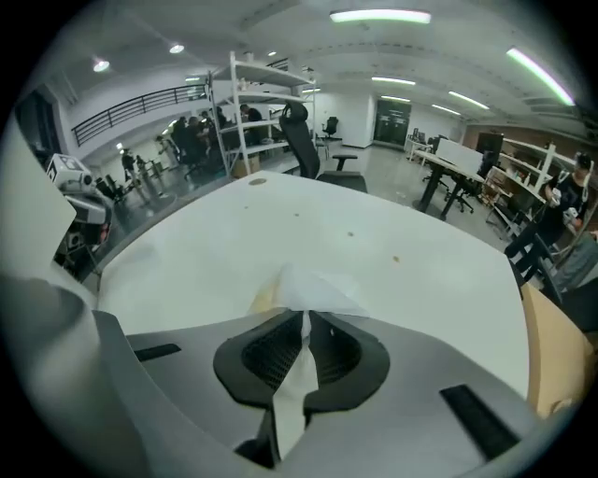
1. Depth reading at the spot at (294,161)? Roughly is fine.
2.79 m.
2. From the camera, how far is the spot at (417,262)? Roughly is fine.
0.17 m.
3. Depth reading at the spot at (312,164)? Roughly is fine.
1.06 m.
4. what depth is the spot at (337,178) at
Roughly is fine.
0.86 m.
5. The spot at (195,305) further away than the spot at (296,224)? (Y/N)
N.
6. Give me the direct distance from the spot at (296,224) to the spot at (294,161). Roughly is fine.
3.01 m.
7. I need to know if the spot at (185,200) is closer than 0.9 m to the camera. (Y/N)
N.
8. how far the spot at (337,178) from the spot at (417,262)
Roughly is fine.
0.80 m.
